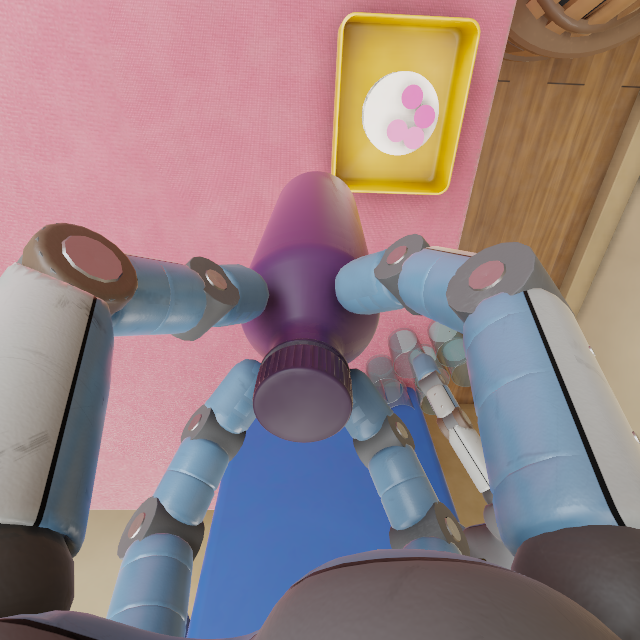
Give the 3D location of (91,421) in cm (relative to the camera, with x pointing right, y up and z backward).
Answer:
(-3.7, -1.6, -6.4)

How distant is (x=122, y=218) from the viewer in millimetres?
690

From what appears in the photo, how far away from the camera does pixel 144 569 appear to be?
0.400 feet

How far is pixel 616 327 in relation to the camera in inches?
56.12

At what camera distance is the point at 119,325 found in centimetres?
9.4

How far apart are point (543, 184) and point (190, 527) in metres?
1.615

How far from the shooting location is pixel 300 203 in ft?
0.764

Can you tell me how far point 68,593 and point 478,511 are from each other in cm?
168.4

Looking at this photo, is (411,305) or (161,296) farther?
(411,305)

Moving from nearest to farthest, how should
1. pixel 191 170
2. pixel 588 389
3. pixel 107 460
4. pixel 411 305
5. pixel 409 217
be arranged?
pixel 588 389 < pixel 411 305 < pixel 191 170 < pixel 409 217 < pixel 107 460

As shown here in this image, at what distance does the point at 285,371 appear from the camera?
12.4 cm

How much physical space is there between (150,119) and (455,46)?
18.37 inches

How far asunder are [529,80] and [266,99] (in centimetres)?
105.7

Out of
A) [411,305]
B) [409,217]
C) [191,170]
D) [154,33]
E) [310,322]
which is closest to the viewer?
[411,305]

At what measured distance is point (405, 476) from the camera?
0.509 feet

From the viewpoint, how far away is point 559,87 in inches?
49.04

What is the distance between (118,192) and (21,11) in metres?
0.251

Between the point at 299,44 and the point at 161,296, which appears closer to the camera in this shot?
the point at 161,296

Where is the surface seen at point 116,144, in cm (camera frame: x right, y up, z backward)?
(-32.4, 27.9, -62.7)

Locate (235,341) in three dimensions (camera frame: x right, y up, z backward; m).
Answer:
(-0.179, -0.045, -0.833)

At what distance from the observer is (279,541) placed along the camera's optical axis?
0.586m

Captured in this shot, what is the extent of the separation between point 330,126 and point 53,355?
2.102 feet

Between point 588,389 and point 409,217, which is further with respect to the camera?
point 409,217
